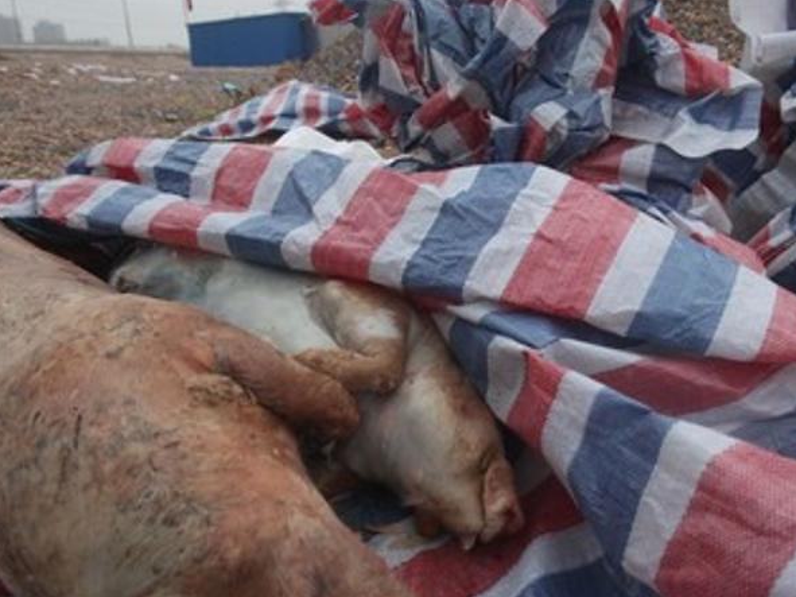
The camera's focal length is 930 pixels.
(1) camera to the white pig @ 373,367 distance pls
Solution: Close to 141.5 centimetres.
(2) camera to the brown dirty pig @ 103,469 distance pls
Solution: Close to 108.6 centimetres.
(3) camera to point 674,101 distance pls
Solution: Close to 211.4 centimetres.
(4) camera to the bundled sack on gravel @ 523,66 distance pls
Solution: Close to 209.9 centimetres.
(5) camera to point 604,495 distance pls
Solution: Close to 127.2 centimetres.
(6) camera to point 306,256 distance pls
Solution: Close to 154.9 centimetres.
